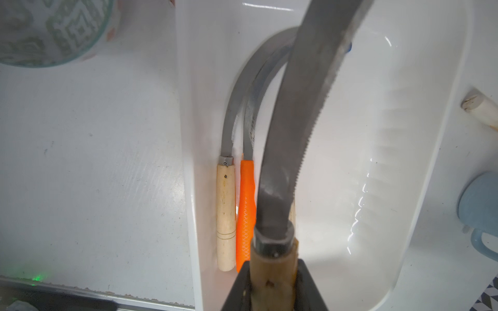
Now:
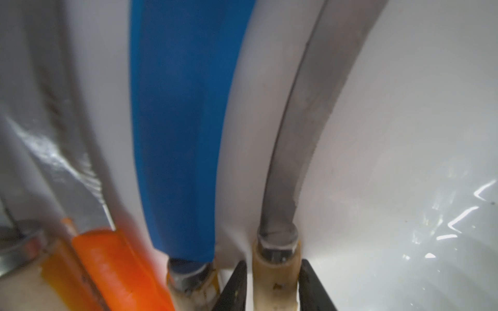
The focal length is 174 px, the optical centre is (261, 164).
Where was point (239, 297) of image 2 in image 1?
on the gripper
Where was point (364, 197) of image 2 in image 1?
[324, 157]
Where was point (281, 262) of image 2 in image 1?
moved
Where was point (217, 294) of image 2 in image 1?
on the gripper
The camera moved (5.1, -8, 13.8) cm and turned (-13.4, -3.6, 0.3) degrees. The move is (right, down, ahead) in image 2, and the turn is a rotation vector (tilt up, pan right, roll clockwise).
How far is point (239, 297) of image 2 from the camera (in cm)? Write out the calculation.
In image 1: it moves with the camera, so can't triangulate
Depth by eye ≈ 8.3 cm
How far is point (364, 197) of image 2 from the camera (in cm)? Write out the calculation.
In image 1: (324, 157)
Lens distortion: small
With the camera's turn undone = (324, 157) rotated by (13.4, 3.6, -0.3) degrees = (339, 114)
Parallax in y = 114 - 197 = -83 px
Pixels from centre = 114 - 164 = -50 px
Depth = (focal length * move down - pixels from centre * move ahead) / parallax = (174 * (-8) - (-50) * 13.8) / (-83) = (-1392 - (-690)) / (-83) = -702 / (-83) = 8.5 cm
